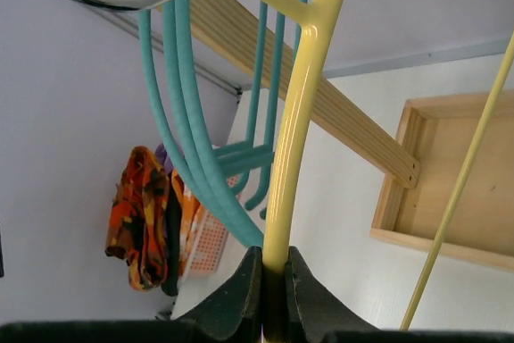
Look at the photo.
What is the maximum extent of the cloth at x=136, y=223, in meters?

0.321 meters

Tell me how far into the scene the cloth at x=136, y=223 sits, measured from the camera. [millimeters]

768 millimeters

